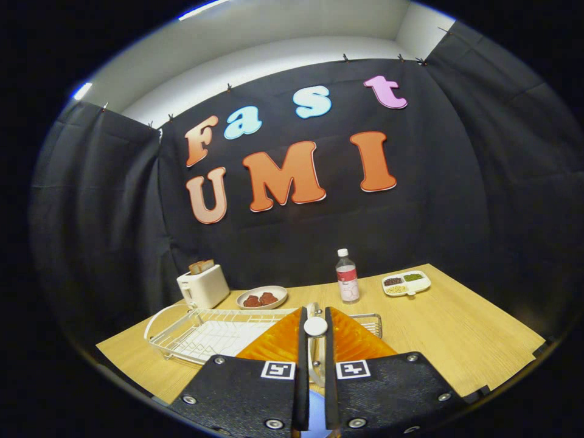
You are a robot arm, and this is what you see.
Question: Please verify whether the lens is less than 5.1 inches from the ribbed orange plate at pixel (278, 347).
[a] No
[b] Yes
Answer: b

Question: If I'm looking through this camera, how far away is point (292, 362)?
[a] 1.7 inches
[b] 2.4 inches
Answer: b

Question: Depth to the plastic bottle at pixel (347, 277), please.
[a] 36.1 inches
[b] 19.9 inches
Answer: b

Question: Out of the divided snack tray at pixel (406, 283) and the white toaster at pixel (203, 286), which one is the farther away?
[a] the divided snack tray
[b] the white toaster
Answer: b

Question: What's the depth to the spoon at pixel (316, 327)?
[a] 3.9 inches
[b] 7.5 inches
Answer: a

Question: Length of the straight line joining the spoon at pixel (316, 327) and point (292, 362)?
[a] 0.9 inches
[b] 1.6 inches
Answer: b

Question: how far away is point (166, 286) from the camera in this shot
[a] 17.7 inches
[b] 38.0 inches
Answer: b

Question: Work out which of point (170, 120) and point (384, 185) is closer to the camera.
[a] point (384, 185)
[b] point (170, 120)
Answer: a

